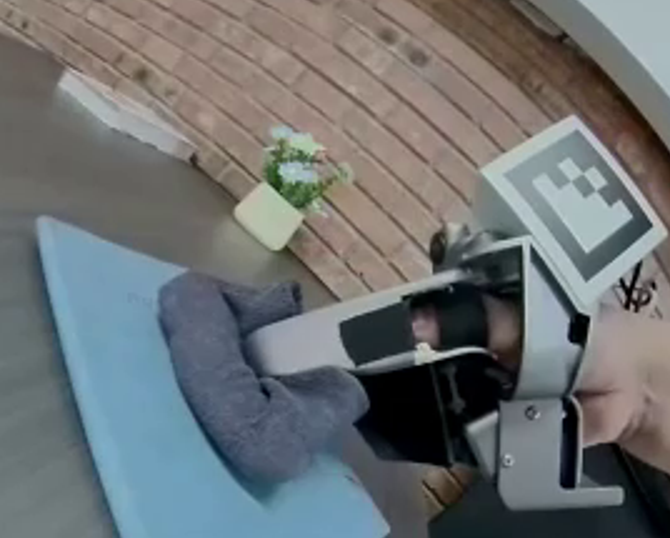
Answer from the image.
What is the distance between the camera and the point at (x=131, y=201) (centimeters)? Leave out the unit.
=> 32.4
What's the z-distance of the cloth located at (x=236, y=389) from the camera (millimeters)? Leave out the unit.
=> 147
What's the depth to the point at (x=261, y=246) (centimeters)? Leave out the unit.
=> 59.3
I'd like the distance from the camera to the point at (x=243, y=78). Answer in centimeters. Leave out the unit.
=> 78.1
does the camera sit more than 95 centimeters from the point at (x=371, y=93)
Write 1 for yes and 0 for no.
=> 0
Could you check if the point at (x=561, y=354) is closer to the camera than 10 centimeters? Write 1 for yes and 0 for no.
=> 0
